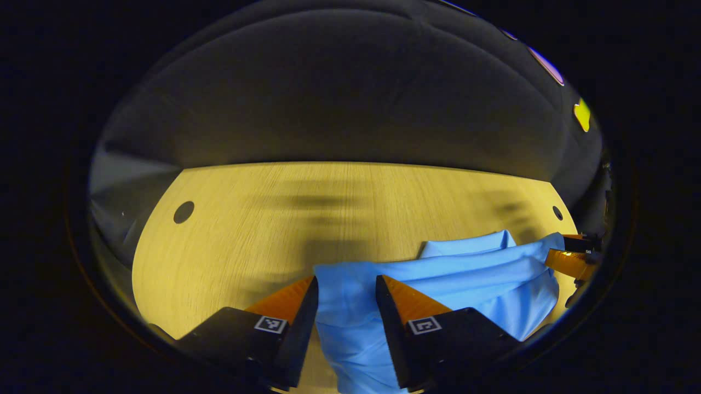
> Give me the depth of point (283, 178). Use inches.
The camera is 11.0 in from point (283, 178).
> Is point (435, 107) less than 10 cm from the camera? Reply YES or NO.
NO
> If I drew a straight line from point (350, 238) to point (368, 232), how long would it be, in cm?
roughly 2.4 cm
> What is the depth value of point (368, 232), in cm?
21.7 cm, roughly.
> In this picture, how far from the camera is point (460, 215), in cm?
It's 23.3 cm away.
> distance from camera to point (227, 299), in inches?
It's about 5.6 in away.
